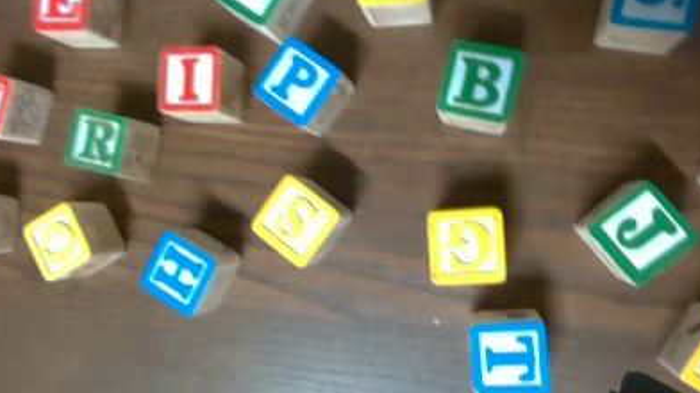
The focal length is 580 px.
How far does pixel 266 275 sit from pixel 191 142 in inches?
3.09

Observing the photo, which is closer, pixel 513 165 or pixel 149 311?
pixel 513 165

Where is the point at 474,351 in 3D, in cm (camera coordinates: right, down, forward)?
(5.0, 6.3, 23.3)

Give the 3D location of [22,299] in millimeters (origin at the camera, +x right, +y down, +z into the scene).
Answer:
(-182, 57, 316)

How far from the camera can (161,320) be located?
29.7 centimetres

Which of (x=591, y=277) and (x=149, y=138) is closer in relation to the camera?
(x=591, y=277)

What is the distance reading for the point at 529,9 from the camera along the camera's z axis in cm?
26.4

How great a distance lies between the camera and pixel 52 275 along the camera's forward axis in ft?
0.907

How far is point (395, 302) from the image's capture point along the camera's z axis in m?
0.271

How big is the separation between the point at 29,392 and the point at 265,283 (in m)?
0.154

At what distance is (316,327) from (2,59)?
9.07 inches

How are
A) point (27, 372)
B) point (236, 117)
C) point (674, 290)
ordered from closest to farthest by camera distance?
point (674, 290), point (236, 117), point (27, 372)

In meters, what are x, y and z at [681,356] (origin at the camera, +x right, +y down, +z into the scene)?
(0.131, 0.063, 0.225)

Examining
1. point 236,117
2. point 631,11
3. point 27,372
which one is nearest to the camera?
point 631,11

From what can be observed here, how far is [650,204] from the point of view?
0.729 ft

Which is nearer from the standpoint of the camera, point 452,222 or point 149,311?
point 452,222

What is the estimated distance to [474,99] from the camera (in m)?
0.238

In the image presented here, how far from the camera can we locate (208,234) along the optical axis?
0.292m

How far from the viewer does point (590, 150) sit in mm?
256

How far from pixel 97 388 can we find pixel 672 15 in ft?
1.051

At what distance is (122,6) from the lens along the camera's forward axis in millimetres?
306

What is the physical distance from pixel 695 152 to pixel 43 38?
1.078ft

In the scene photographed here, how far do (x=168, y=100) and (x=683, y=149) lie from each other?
0.744ft
